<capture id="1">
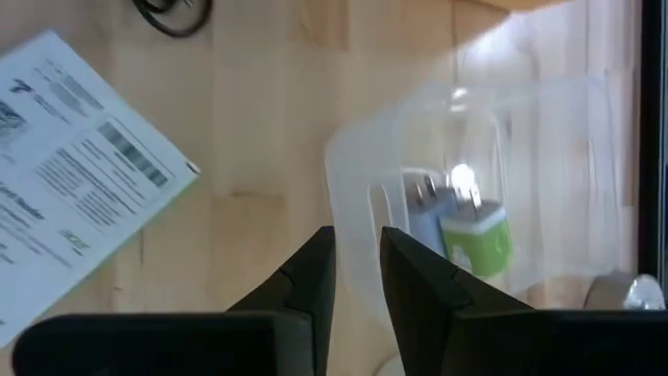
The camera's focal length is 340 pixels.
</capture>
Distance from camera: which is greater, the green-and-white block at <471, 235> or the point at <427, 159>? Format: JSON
{"value": "point at <427, 159>"}
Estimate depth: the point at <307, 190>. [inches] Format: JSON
{"value_in": 8}
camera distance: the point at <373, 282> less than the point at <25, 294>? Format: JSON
{"value": false}
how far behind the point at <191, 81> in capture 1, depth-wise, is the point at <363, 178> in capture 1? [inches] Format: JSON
{"value_in": 2}
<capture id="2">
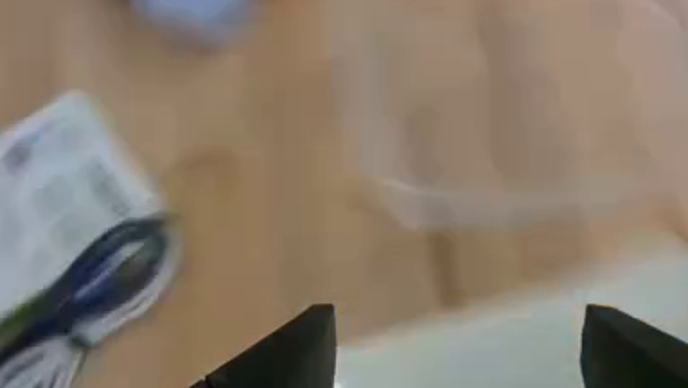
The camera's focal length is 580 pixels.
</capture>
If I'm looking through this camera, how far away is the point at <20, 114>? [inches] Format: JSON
{"value_in": 13}
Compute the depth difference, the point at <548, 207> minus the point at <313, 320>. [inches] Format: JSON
{"value_in": 7}
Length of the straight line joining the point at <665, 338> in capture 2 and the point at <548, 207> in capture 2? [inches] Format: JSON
{"value_in": 8}
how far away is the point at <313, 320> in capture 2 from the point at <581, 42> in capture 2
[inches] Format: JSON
{"value_in": 11}
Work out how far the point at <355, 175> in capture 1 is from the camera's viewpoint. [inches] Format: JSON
{"value_in": 9}
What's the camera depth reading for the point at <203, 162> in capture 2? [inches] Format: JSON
{"value_in": 12}
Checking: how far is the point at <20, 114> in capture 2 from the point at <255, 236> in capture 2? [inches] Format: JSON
{"value_in": 6}
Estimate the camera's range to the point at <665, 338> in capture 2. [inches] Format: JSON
{"value_in": 3}
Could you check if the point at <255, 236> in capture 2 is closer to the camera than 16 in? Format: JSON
{"value": true}
